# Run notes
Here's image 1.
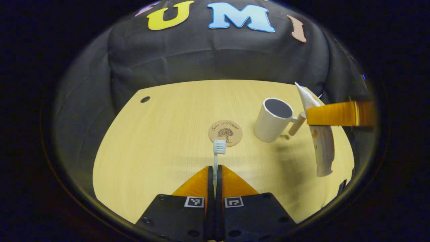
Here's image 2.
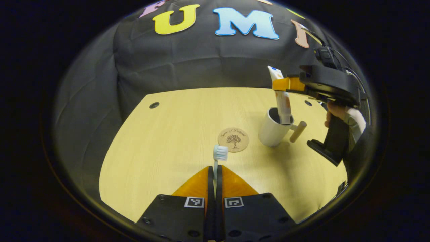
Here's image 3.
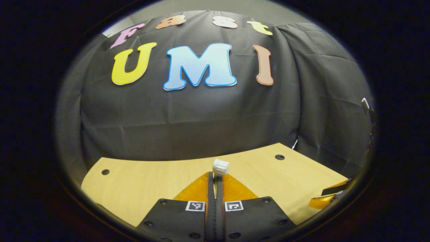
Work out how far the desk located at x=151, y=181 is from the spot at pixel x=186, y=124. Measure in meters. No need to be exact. The direct distance between the desk located at x=151, y=181 and the spot at pixel x=186, y=124 works out to 0.39 m.
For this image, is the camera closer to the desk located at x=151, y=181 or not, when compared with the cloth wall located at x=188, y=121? yes
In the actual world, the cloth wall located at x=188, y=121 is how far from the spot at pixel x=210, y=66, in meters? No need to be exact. Measured point to point, the cloth wall located at x=188, y=121 and the spot at pixel x=210, y=66 are 0.40 m apart.
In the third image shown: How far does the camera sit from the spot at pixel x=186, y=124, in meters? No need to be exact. By my estimate, the spot at pixel x=186, y=124 is 0.60 m from the camera.
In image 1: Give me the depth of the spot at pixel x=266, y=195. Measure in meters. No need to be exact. The scene depth at the spot at pixel x=266, y=195 is 0.06 m.
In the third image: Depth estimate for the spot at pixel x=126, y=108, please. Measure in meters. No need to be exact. The spot at pixel x=126, y=108 is at a depth of 0.47 m.
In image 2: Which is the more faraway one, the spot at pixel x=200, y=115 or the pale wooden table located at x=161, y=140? Comparing the spot at pixel x=200, y=115 with the pale wooden table located at x=161, y=140, the object at greater depth is the spot at pixel x=200, y=115.
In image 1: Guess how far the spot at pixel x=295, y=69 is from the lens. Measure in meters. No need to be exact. The estimated depth of the spot at pixel x=295, y=69 from the camera is 0.46 m.
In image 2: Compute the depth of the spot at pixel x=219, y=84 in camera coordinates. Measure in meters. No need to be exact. The distance between the lens and the spot at pixel x=219, y=84 is 0.69 m.
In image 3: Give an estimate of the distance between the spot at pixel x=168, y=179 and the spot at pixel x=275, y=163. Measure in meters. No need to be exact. The real-world distance between the spot at pixel x=168, y=179 and the spot at pixel x=275, y=163 is approximately 0.52 m.
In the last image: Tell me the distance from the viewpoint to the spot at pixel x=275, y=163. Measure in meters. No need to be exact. The estimated depth of the spot at pixel x=275, y=163 from the camera is 0.46 m.
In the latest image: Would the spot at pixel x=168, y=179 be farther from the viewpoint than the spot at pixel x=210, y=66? no
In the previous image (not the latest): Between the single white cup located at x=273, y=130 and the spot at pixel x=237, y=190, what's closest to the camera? From the camera's viewpoint, the closer of the single white cup located at x=273, y=130 and the spot at pixel x=237, y=190 is the spot at pixel x=237, y=190.
